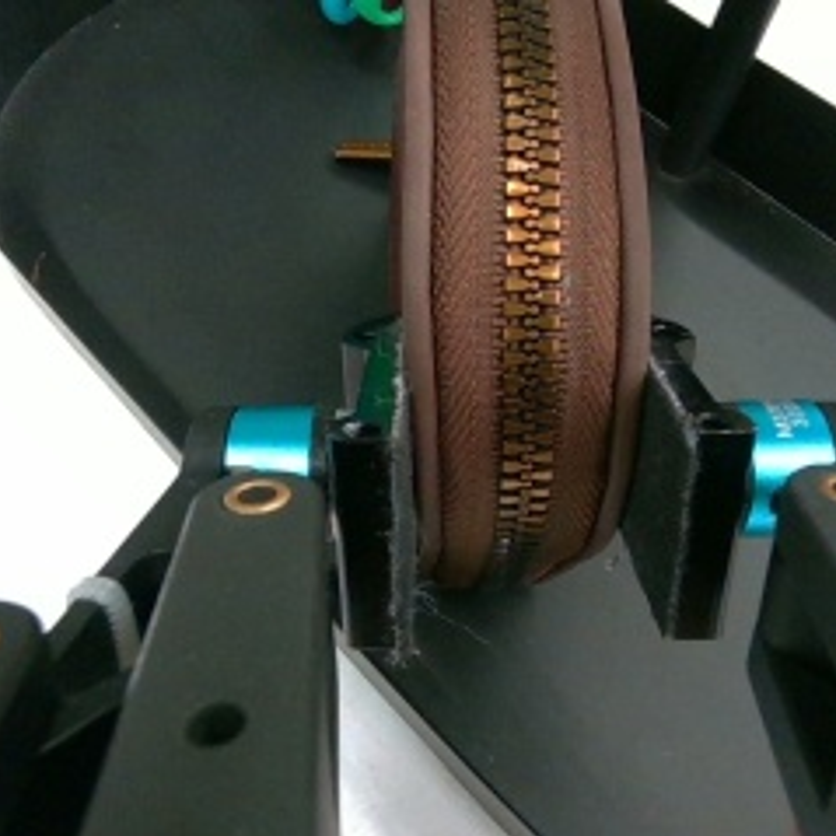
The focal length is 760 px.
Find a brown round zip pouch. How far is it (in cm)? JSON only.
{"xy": [522, 264], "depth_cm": 9.0}
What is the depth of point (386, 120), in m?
0.199
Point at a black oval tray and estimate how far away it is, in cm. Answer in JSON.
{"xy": [145, 225], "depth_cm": 17.8}
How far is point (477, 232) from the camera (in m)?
0.090
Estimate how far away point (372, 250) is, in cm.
17.8
